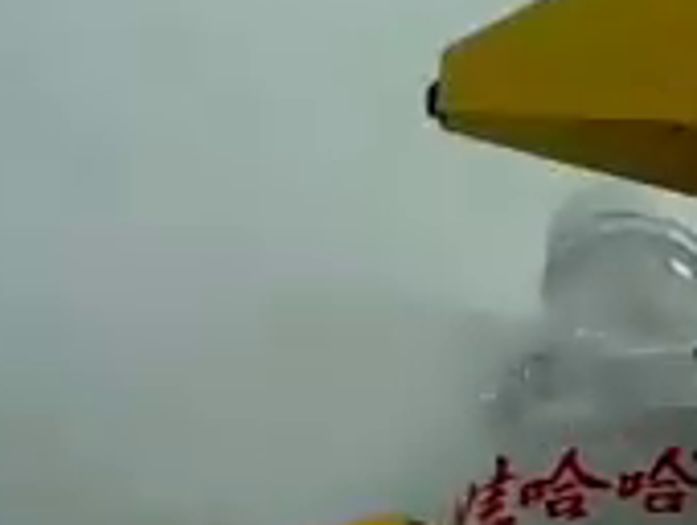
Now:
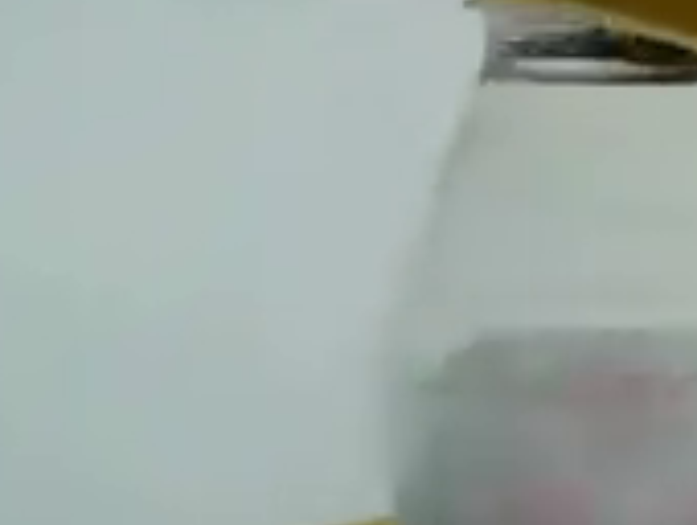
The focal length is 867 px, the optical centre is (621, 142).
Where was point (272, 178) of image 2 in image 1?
out of view
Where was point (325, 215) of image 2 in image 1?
out of view
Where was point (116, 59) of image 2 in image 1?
out of view
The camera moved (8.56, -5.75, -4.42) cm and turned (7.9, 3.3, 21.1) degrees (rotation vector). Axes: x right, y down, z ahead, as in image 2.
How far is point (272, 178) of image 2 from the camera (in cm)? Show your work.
Match in image 1: out of view, so can't triangulate
Depth by eye ~ 43.4 cm
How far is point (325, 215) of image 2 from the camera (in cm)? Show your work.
Match in image 1: out of view, so can't triangulate
Depth by eye ~ 41.2 cm
